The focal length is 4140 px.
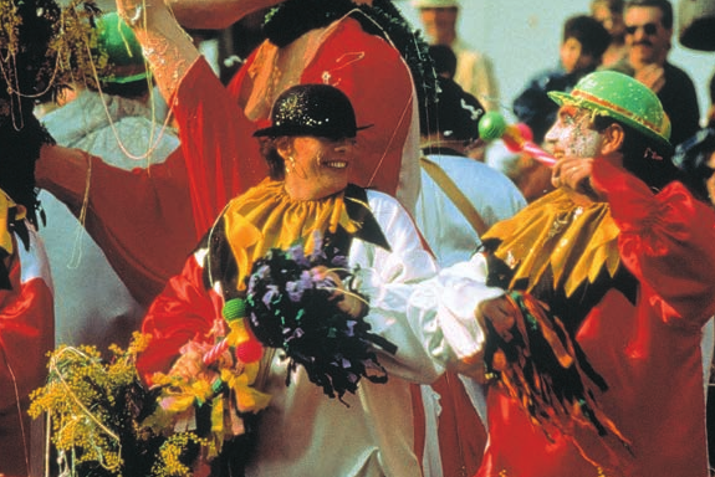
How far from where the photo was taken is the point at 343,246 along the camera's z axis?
1248cm

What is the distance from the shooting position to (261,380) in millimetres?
12523

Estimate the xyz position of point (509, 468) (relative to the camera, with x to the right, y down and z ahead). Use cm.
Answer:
(47, 71, 1272)

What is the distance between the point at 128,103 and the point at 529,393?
2.64 m

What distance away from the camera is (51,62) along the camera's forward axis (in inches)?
552

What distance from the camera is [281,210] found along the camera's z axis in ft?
42.0

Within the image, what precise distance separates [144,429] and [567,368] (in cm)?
132

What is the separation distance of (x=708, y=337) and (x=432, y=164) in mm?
1867

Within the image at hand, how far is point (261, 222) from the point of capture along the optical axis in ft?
42.2

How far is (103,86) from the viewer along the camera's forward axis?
47.3 feet

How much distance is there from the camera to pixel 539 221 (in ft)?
42.4

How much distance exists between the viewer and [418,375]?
1232 cm

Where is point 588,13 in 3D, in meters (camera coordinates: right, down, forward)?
(0.79, -0.77, 14.11)

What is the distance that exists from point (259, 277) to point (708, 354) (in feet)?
4.74

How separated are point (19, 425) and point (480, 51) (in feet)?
6.93

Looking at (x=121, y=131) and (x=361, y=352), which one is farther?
(x=121, y=131)

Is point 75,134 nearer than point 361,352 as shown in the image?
No

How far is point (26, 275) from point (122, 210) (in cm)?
60

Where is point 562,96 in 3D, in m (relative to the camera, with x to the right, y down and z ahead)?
(0.65, -0.45, 13.03)

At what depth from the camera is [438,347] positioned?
12.2 m
